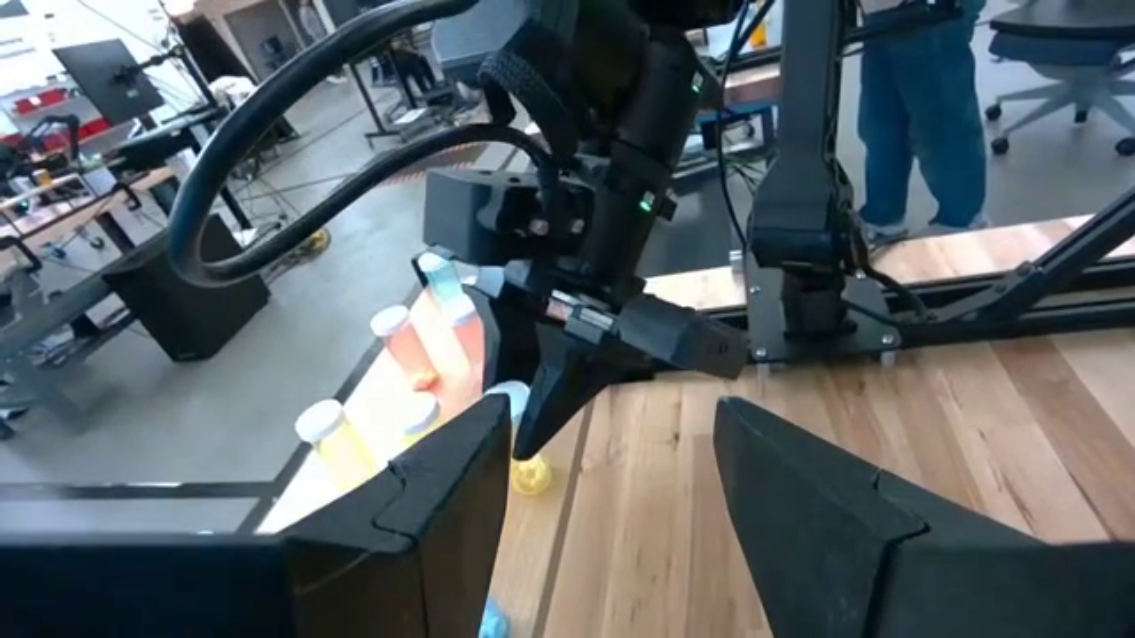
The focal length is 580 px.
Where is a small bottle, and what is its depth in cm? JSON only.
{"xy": [325, 427], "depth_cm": 31.1}
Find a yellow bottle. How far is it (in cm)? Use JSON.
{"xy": [529, 472], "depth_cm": 31.5}
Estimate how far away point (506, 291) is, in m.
0.28
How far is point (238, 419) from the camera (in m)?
2.27
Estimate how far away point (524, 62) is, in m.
0.23
